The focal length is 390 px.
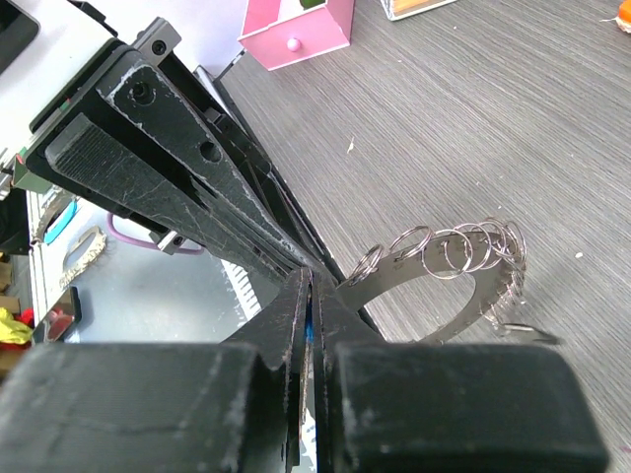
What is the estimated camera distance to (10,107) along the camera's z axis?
143mm

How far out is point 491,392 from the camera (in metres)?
0.03

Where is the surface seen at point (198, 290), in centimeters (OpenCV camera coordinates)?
(-17.1, 7.8, 55.7)

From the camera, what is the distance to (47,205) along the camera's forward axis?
902mm

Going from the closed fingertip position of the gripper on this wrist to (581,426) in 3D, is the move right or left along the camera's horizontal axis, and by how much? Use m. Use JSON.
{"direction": "right", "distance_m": 0.024}

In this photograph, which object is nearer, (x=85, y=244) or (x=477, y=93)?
(x=477, y=93)

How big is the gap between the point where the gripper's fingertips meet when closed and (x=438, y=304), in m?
0.27

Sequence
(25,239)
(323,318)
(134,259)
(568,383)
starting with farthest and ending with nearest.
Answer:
1. (25,239)
2. (134,259)
3. (323,318)
4. (568,383)

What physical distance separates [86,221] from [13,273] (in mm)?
2640

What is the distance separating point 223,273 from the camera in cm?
54.1

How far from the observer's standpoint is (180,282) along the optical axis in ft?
1.91

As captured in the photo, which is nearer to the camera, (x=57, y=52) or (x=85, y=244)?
(x=57, y=52)

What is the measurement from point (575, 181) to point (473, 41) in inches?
8.15

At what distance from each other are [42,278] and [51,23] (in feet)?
2.80

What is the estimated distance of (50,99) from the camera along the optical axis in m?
0.14

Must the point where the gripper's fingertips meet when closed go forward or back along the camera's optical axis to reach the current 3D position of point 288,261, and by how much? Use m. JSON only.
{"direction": "forward", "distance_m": 0.023}

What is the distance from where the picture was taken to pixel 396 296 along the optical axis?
406mm

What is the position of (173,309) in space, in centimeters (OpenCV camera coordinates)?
(-21.5, 11.0, 57.4)

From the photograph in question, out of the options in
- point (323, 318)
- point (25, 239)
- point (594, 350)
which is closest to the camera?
point (323, 318)

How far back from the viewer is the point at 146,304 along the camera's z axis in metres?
0.61

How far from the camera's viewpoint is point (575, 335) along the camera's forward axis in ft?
1.04

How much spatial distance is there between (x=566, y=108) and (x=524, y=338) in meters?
0.23

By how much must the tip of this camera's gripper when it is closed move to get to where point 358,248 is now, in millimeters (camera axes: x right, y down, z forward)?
(50, -3, 296)

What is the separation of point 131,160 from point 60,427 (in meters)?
0.14

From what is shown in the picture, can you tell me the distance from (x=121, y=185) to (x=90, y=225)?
729mm

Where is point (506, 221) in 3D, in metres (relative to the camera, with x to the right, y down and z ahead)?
(0.183, -0.014, 0.372)

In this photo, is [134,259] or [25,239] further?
[25,239]
